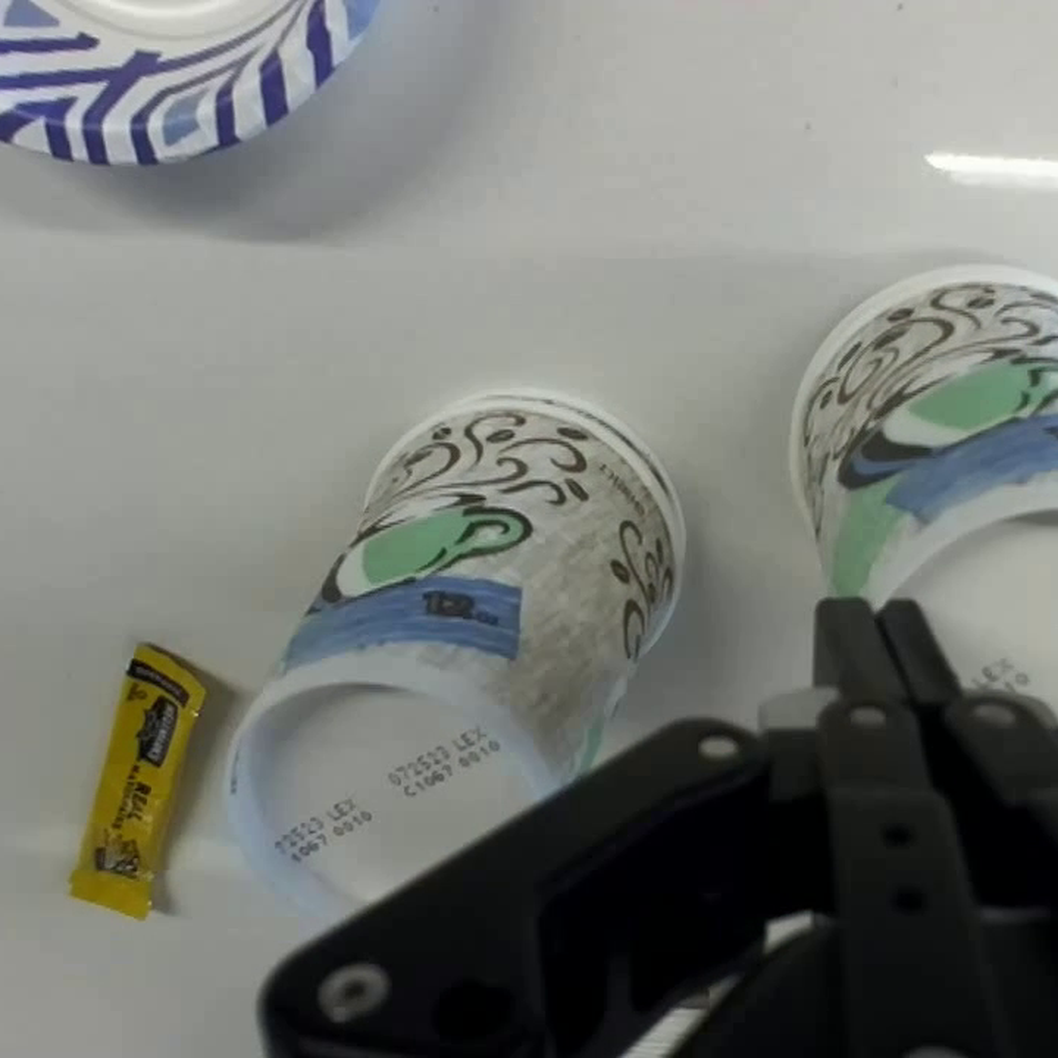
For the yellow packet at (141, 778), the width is 26 mm.
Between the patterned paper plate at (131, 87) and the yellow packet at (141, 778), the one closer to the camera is the patterned paper plate.
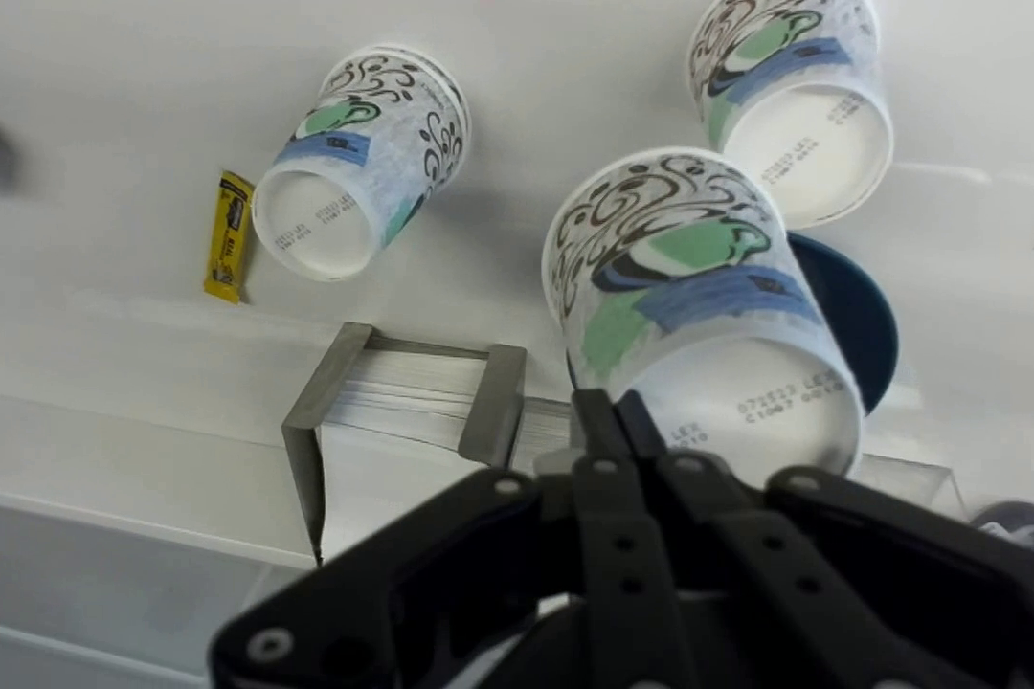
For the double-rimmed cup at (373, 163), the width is 69 mm.
